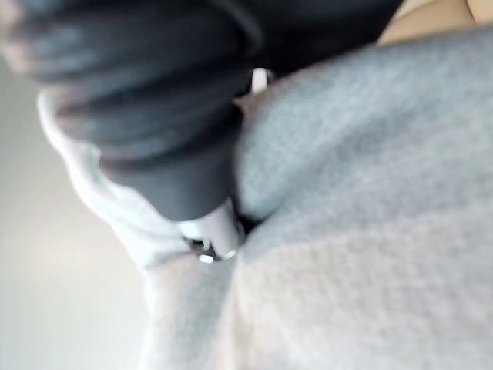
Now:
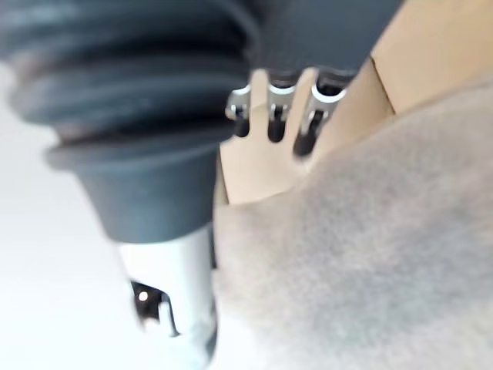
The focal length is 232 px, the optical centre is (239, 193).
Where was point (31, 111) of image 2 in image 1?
moved
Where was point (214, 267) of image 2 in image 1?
moved
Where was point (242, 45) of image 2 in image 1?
on the gripper
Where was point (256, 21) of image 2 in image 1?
on the gripper
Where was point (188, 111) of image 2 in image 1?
on the gripper
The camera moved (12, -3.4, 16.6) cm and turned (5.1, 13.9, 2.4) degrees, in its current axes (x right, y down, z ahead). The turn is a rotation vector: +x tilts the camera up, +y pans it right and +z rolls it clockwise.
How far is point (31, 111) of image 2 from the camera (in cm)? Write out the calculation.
Match in image 1: it moved, so can't triangulate
Depth by eye ≈ 6.0 cm
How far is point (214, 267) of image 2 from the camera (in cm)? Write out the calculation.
Match in image 1: it moved, so can't triangulate
Depth by eye ≈ 8.7 cm
